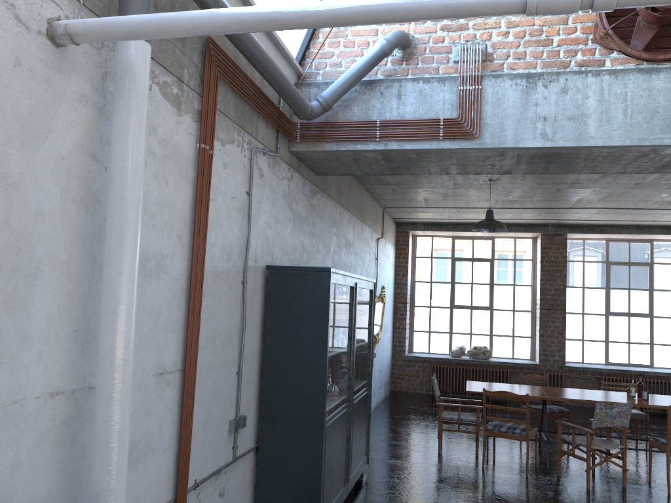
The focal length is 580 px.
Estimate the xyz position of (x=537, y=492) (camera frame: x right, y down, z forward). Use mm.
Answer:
(2243, 2672, 6449)

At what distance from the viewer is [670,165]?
17.9 ft

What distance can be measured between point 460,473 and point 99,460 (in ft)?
18.2

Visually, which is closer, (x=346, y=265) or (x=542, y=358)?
(x=346, y=265)

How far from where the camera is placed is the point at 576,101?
4.99m

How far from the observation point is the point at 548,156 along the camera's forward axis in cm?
532

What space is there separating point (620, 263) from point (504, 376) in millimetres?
3765

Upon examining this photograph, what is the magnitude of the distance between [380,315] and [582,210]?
4252 millimetres

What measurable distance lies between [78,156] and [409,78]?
3.49 m

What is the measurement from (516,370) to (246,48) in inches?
419

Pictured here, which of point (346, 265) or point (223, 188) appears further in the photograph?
point (346, 265)

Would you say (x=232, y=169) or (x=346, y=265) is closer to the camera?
(x=232, y=169)

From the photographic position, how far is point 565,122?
4.99m

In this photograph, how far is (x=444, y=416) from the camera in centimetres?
823

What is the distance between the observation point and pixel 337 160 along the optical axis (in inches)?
230

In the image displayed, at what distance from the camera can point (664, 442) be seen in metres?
6.84

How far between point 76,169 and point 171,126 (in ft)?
2.97

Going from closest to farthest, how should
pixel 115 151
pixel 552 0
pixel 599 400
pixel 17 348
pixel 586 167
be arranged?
pixel 552 0, pixel 17 348, pixel 115 151, pixel 586 167, pixel 599 400

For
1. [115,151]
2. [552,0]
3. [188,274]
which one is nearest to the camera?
[552,0]

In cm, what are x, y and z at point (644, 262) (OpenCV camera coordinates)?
(697, 24, 1310)

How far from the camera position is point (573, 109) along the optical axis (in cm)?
498

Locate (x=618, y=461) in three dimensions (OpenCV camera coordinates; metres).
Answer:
(3.86, 2.87, 7.94)

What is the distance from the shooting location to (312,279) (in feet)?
15.8
